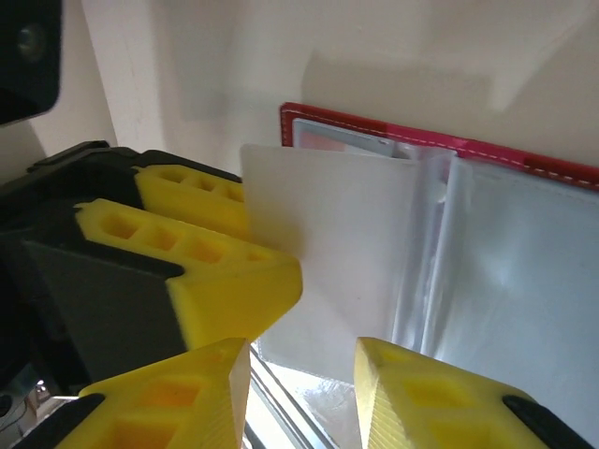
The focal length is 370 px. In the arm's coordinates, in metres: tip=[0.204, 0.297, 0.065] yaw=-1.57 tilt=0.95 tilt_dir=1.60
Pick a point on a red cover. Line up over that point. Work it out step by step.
Red cover: at (573, 173)
Spot straight below the gripper: (418, 291)
Gap right in the picture ≈ 0.028 m
Gap up in the picture ≈ 0.047 m
Picture right, in the arm's axes = (cos(yaw), sin(yaw)) = (cos(-1.57), sin(-1.57)) = (0.001, -1.000)
Picture up, in the arm's axes = (-sin(yaw), cos(yaw)) = (1.000, 0.001)
Move = gap right × picture right + gap up × picture up = 0.028 × (0.001, -1.000) + 0.047 × (1.000, 0.001) = (0.047, -0.028) m
Target = tip + move = (0.204, 0.297) + (0.047, -0.028) = (0.251, 0.269) m
Length of the move = √(0.047² + (-0.028)²) = 0.055 m
Lined up before the move (within 0.02 m)? 0.055 ≥ 0.02, so no
